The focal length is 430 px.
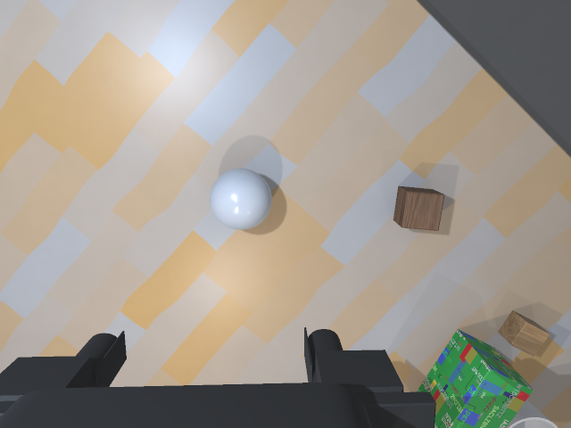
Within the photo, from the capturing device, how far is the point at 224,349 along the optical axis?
1.771 feet

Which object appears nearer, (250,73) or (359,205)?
(250,73)

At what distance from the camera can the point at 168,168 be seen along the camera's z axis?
0.49 metres

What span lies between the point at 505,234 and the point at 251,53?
0.36 metres

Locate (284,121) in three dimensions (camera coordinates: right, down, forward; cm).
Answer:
(-0.2, -10.4, 48.1)

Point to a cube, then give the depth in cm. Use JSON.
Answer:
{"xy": [418, 208], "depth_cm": 46.1}

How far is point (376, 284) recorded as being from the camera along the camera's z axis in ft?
1.71

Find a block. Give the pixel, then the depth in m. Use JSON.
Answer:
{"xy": [523, 333], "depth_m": 0.500}

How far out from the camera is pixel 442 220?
1.659ft

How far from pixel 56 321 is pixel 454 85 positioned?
548mm

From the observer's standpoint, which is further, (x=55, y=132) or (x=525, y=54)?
(x=525, y=54)

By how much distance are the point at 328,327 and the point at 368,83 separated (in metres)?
0.29

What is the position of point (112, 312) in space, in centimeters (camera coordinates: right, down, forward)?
(-21.3, 12.2, 52.9)

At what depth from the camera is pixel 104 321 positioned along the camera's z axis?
53.1cm

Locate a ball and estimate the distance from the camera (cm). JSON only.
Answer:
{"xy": [240, 199], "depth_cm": 43.2}

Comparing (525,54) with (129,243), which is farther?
(525,54)

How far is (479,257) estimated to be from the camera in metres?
0.52

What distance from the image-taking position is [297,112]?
18.87 inches

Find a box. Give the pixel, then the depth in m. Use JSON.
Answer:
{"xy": [474, 385], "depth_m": 0.459}

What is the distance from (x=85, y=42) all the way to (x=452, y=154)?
1.392 feet

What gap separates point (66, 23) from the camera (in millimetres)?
459
